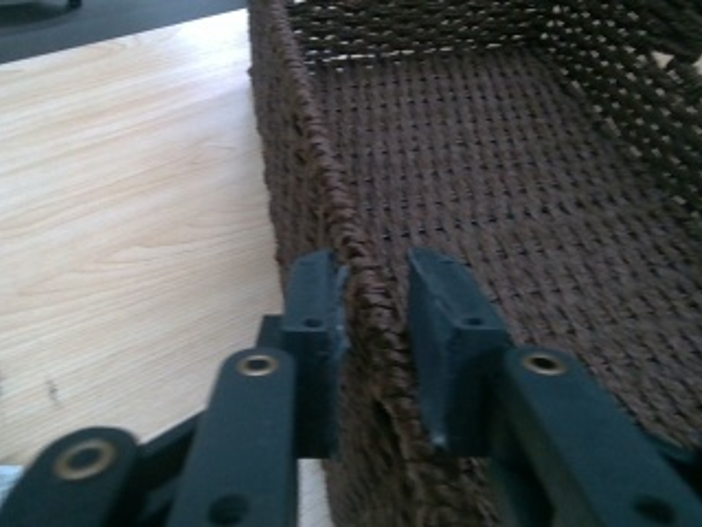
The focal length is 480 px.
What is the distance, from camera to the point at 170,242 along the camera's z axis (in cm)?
26.6

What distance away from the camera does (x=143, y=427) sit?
7.91 inches

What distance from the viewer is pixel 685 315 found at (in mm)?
251

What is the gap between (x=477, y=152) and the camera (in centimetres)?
32.4

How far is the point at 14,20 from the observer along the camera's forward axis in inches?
59.58

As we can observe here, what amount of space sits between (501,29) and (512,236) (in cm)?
20.8

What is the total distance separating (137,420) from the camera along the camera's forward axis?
0.664 feet

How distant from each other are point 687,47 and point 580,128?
0.073 metres

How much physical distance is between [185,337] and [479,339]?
185mm

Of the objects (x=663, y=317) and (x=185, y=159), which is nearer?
(x=663, y=317)

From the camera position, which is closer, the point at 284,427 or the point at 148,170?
the point at 284,427

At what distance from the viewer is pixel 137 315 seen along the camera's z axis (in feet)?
0.771

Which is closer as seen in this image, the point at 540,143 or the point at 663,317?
the point at 663,317

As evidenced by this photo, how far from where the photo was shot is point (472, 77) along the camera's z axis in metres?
0.379

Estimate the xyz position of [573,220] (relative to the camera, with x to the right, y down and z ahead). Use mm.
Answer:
(132, -25, 290)

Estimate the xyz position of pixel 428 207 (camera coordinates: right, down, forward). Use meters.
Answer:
(0.046, -0.033, 0.287)

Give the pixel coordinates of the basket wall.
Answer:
(297, 165)

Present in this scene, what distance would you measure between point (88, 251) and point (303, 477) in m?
0.170
